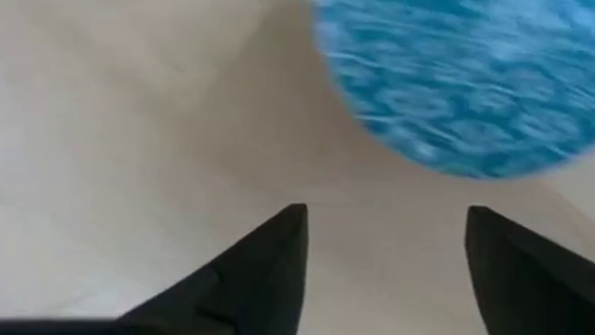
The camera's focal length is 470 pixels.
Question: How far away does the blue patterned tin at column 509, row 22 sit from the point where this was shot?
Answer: Roughly 7.2cm.

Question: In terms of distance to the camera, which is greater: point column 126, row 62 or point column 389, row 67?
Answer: Point column 126, row 62.

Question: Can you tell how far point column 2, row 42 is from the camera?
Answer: Roughly 12.0cm.

